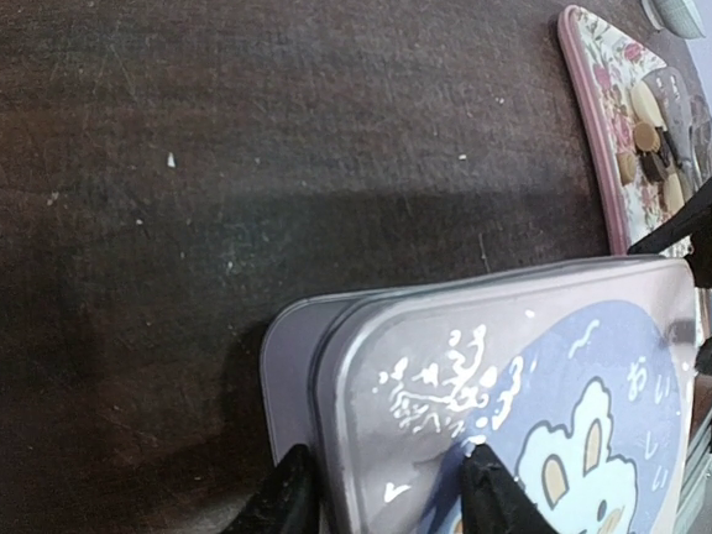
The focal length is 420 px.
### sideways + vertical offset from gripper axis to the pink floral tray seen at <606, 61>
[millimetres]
right by 170; up by 109

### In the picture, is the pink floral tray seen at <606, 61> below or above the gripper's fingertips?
above

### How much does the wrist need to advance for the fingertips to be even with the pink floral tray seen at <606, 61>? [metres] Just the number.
0.247

